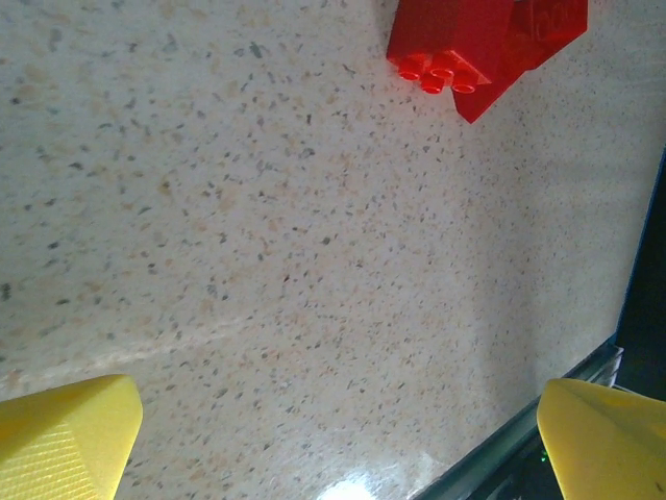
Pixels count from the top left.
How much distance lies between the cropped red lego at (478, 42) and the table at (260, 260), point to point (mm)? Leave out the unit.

116

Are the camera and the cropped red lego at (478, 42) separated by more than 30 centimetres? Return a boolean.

false

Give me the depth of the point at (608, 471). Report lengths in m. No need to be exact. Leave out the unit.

0.07

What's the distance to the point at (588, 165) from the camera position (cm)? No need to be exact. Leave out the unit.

34

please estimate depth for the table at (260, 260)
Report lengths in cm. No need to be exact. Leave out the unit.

15

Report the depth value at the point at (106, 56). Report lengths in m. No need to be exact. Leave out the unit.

0.10

